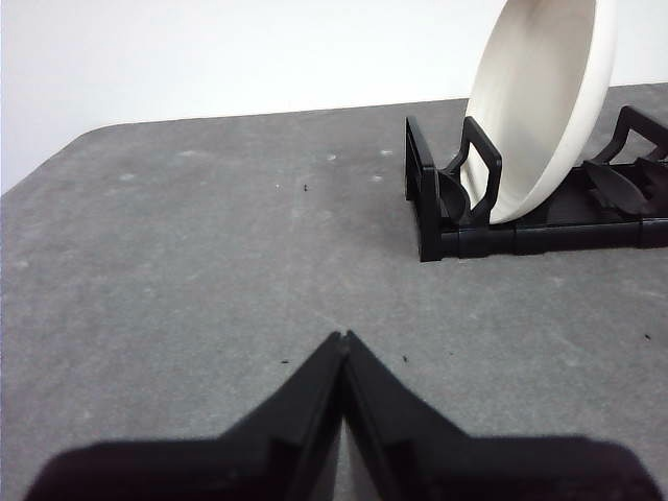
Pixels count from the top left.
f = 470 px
Prompt: What's the range from the camera to the point at (366, 215)? (Unit: cm)
Response: 42.9

Prompt: What's the range from the camera to the point at (395, 212)? (Unit: cm)
Response: 43.0

Prompt: What's the range from the camera to the point at (459, 136)? (Unit: cm)
Response: 57.8

Prompt: What's the range from the camera to the point at (351, 172)? (Unit: cm)
Response: 50.9

Prompt: What's the range from the camera to the point at (119, 354)? (Unit: cm)
Response: 30.0

